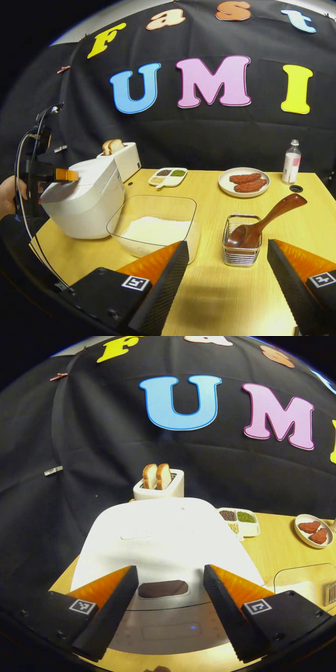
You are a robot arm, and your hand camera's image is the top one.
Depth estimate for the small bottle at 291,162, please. 44.3 cm or so.
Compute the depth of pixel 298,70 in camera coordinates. I'd say 44.0 cm.
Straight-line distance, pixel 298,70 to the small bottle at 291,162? I'd say 54.6 cm.
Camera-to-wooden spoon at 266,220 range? Roughly 22.1 cm.
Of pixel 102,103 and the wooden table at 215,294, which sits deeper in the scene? pixel 102,103
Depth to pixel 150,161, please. 93.9 cm or so.
